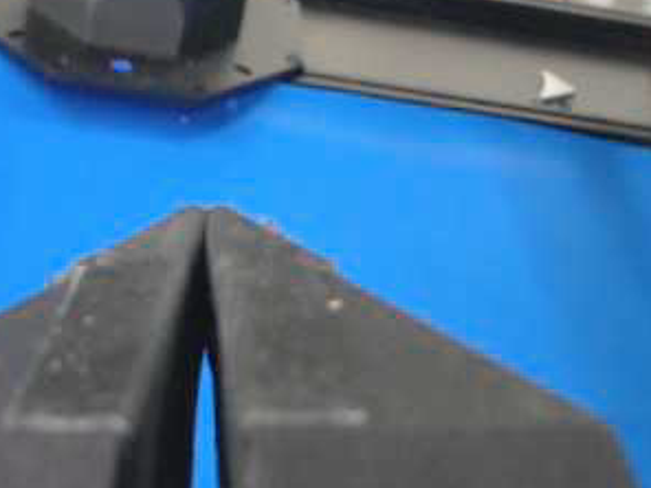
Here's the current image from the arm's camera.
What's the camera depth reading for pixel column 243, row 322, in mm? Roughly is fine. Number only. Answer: 114
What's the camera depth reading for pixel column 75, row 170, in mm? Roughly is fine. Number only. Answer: 702
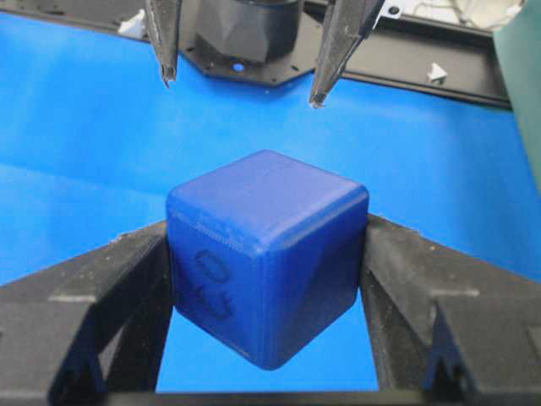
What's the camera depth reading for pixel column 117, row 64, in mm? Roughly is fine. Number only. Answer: 631
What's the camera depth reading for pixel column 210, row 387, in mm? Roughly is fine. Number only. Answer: 420
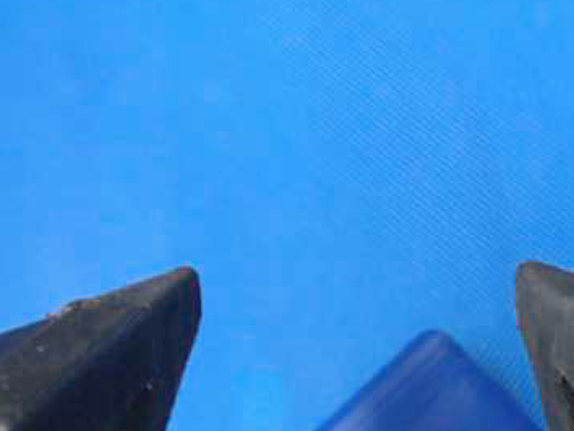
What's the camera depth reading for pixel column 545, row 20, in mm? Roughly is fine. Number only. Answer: 249
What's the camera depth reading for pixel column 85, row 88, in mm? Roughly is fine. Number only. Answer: 263
